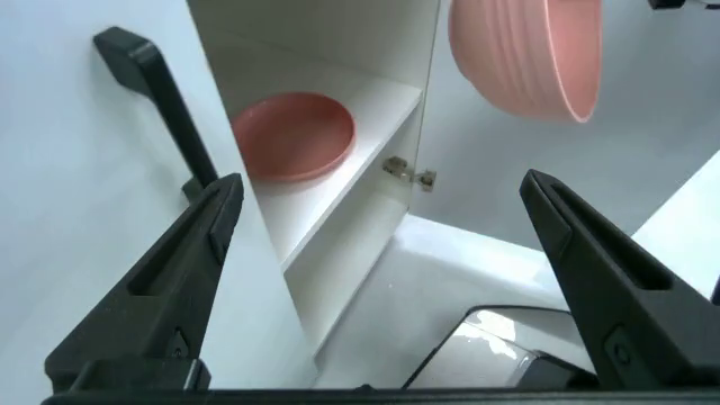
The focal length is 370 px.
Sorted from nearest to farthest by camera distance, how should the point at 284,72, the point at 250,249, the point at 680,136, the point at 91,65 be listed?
the point at 91,65 → the point at 250,249 → the point at 680,136 → the point at 284,72

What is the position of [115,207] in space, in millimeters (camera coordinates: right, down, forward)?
(-79, 0, 116)

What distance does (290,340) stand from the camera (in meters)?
0.34

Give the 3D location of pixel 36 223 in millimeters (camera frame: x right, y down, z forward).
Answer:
(-87, 4, 96)

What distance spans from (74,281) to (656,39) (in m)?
0.50

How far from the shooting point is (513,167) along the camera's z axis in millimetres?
529

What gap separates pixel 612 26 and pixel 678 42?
2.46 inches

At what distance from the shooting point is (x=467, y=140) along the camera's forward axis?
0.53 meters

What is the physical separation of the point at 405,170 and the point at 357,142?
182 millimetres

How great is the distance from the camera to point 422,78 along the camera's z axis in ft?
1.60

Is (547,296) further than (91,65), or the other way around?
(547,296)

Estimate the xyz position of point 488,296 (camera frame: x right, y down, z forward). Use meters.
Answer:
(0.269, 0.182, 0.752)

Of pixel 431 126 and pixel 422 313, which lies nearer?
pixel 431 126

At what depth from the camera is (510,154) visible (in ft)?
1.70

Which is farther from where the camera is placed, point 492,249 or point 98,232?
point 492,249

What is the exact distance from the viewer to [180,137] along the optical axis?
0.349 ft

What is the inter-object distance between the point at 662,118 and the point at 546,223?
432 mm

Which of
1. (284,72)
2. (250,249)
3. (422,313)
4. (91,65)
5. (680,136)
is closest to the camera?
(91,65)

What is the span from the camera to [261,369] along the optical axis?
0.987 feet

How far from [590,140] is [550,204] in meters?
0.43

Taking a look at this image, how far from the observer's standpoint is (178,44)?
11.4cm

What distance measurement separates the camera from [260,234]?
0.713ft

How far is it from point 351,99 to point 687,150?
0.42m
